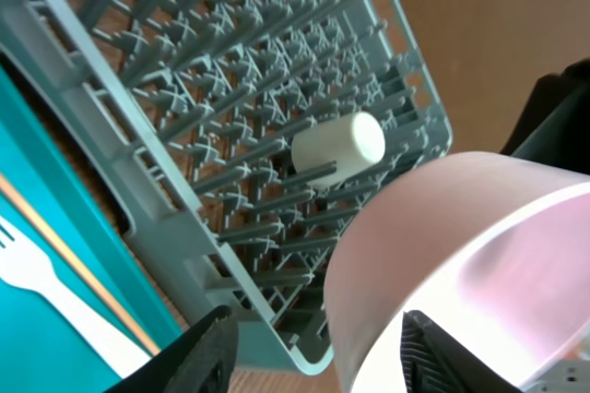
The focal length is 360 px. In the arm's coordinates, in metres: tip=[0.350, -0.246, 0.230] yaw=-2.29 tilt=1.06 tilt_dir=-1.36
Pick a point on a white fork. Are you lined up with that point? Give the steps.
White fork: pixel (19, 262)
Where the gripper would land if lowered straight down: (77, 313)
Error right in the image ~ -0.038 m
Error up in the image ~ 0.032 m
Image right, in the arm's axes = (cos(yaw), sin(yaw)) = (cos(-2.29), sin(-2.29)) = (-0.659, -0.752)
Image up, in the arm's axes = (-sin(yaw), cos(yaw)) = (0.752, -0.659)
Move = error right * image right + error up * image up = -0.038 * (-0.659, -0.752) + 0.032 * (0.752, -0.659) = (0.049, 0.007) m
Goal = tip + move = (0.350, -0.246) + (0.049, 0.007) = (0.399, -0.239) m
Length of the move = sqrt(0.049**2 + 0.007**2) = 0.049 m
Lined up (within 0.02 m)? 0.049 >= 0.02, so no
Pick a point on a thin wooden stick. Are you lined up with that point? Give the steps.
Thin wooden stick: pixel (72, 257)
Where the gripper would land if lowered straight down: (77, 313)
Error right in the image ~ -0.010 m
Error up in the image ~ 0.038 m
Image right, in the arm's axes = (cos(yaw), sin(yaw)) = (cos(-2.29), sin(-2.29)) = (-0.659, -0.752)
Image up, in the arm's axes = (-sin(yaw), cos(yaw)) = (0.752, -0.659)
Move = error right * image right + error up * image up = -0.010 * (-0.659, -0.752) + 0.038 * (0.752, -0.659) = (0.035, -0.018) m
Goal = tip + move = (0.350, -0.246) + (0.035, -0.018) = (0.385, -0.264) m
Length of the move = sqrt(0.035**2 + (-0.018)**2) = 0.039 m
Lined up (within 0.02 m)? 0.039 >= 0.02, so no
